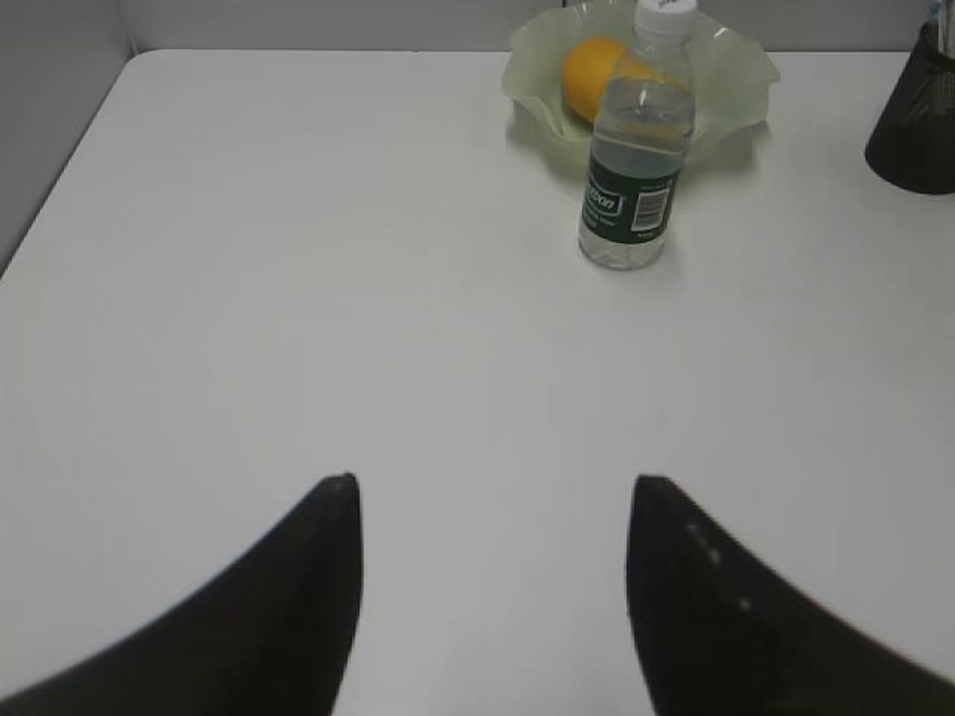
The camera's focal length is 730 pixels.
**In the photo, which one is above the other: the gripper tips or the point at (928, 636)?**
The gripper tips

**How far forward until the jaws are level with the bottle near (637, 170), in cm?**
34.4

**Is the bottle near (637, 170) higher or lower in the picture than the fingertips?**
Higher

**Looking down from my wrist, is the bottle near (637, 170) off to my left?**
No

